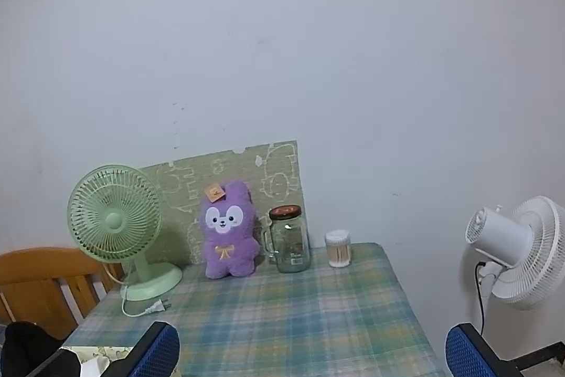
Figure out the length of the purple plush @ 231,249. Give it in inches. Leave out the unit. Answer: 8.4
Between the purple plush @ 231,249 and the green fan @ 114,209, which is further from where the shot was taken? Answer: purple plush
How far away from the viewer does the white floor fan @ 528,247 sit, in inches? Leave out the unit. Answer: 24.8
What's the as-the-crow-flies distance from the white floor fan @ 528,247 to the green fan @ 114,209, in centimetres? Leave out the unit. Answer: 90.7
